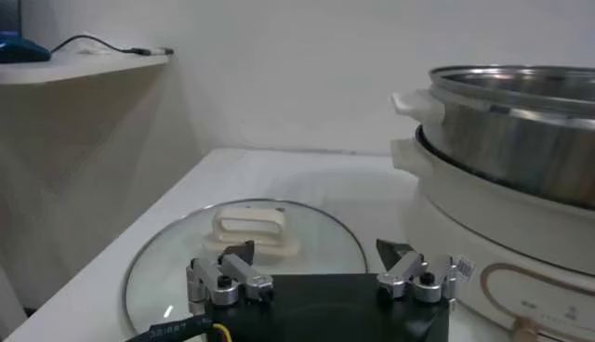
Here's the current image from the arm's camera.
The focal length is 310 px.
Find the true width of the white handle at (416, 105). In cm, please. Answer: 4.5 centimetres
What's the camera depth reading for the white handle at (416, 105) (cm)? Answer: 30.8 centimetres
